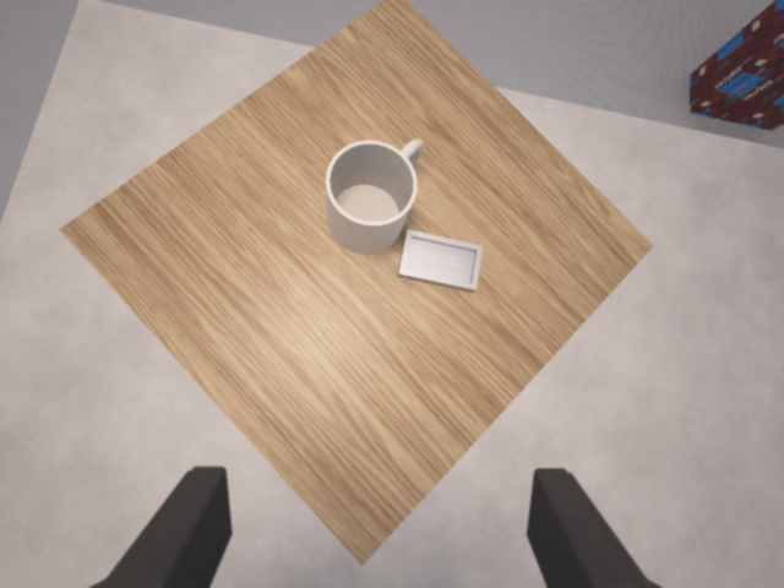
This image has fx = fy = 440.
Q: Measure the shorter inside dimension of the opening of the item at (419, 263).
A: 3.5cm
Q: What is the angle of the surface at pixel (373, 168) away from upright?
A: 0 degrees
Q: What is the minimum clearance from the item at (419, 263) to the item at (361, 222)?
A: 0.5cm
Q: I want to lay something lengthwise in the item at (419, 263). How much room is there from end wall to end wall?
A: 6.6cm
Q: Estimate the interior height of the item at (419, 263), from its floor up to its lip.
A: 0.8cm
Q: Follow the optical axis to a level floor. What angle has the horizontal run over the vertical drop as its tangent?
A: 14 degrees
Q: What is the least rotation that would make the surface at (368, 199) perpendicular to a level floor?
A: 90 degrees
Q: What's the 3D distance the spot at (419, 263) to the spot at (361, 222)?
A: 9.8cm
